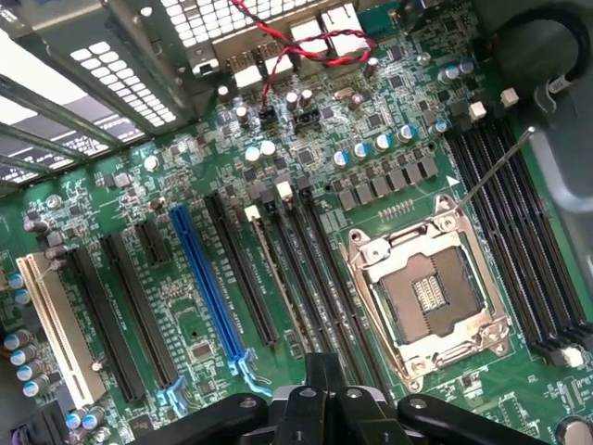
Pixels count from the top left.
Prompt: distance camera the point at (574, 31)
Response: Approximately 0.16 m.

Prompt: What distance is the perforated case wall at (231, 19) from the camera at?
Response: Approximately 0.16 m.

Prompt: Figure out whether the point at (435, 403) or the point at (35, 399) is nearer the camera.
Response: The point at (435, 403) is closest.

Prompt: I want to know how far the point at (582, 137) is from the camera.
Response: Maybe 0.19 m.

Prompt: Depth estimate for the point at (330, 137), please.
Response: Looks like 0.21 m.

Prompt: Camera distance of the point at (100, 363)?
Response: It's 0.20 m away.

